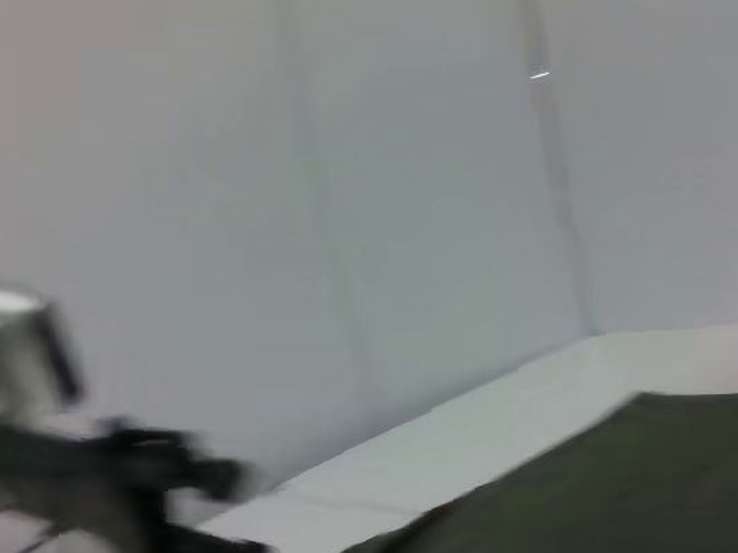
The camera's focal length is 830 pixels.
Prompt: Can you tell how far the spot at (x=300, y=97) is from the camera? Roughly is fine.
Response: about 103 centimeters

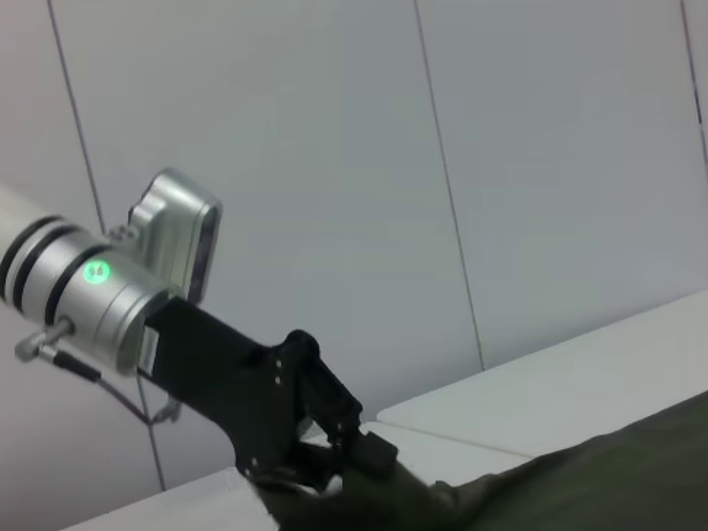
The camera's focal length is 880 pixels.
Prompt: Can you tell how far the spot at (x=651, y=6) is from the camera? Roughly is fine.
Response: about 117 centimeters

